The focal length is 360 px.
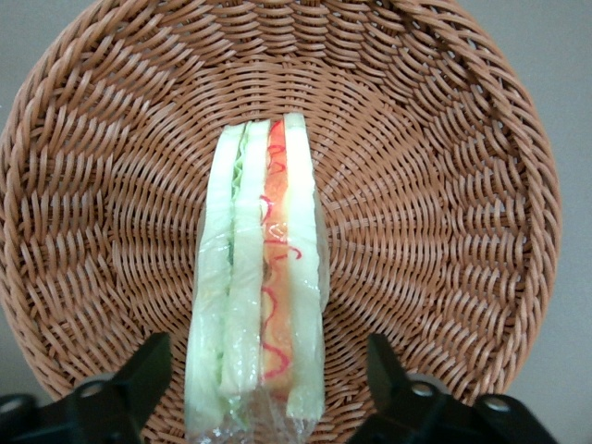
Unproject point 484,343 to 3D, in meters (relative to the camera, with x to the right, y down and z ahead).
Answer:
(0.103, 0.065, 0.198)

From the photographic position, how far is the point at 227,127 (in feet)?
0.64

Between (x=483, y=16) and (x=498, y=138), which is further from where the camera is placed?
(x=483, y=16)

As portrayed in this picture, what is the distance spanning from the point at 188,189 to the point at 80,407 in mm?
142

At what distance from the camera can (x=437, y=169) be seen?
22.0 centimetres

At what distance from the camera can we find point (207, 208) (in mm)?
158

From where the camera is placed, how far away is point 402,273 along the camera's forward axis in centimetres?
22.5

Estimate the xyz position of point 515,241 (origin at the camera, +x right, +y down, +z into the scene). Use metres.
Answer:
(0.115, 0.008, 0.189)

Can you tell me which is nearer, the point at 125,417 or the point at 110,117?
the point at 125,417

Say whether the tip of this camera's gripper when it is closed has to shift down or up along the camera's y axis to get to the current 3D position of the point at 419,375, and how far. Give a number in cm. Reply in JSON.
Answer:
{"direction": "down", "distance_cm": 3.4}

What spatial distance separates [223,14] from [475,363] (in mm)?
232

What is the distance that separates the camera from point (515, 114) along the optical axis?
6.78 inches

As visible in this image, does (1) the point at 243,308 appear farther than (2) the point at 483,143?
No

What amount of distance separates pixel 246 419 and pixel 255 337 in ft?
0.09

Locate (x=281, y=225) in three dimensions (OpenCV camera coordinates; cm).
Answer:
(-0.7, -0.1, 14.6)

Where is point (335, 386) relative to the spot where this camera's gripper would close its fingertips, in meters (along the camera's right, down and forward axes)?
(0.036, 0.052, 0.070)

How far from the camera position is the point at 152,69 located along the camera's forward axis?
19.7 cm

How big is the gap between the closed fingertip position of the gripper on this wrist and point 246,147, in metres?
0.09

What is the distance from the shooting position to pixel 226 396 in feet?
0.38

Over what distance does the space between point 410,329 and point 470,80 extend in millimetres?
150

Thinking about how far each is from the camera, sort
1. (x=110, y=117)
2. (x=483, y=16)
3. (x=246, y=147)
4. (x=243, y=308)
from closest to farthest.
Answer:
(x=243, y=308), (x=246, y=147), (x=110, y=117), (x=483, y=16)

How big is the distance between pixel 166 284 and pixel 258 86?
13.6 cm

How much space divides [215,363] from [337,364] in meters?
0.13

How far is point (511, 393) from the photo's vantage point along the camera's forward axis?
254mm

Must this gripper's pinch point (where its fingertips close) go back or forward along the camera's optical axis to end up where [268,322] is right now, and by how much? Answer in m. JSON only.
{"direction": "back", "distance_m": 0.037}

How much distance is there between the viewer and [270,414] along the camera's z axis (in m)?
0.12

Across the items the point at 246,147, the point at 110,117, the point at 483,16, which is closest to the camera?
the point at 246,147
